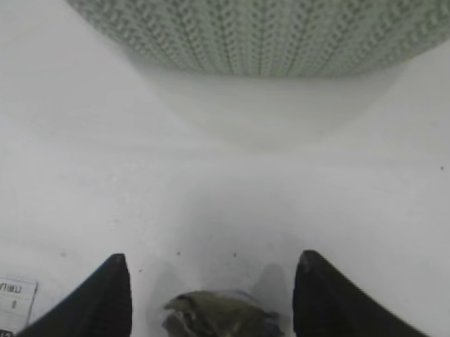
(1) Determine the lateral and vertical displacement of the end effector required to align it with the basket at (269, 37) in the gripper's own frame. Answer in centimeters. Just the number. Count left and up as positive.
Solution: [-1.6, 6.4]
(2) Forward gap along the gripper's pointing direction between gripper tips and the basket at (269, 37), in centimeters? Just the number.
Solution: 1.3
